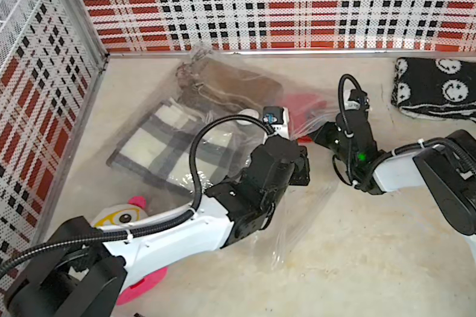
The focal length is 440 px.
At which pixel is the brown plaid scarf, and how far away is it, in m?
(203, 79), 1.098 m
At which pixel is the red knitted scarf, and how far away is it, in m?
(297, 106), 0.904 m
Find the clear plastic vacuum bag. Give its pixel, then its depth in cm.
(218, 111), 105.4 cm
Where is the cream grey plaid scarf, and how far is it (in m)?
(161, 146), 0.969 m
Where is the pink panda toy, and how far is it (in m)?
(136, 208), 0.885 m
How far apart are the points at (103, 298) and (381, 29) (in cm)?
100.6
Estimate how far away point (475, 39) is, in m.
1.243
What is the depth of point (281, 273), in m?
0.861
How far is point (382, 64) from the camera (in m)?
1.212
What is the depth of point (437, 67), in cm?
111.8
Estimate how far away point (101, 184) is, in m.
0.974
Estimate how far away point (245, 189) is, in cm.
66.5
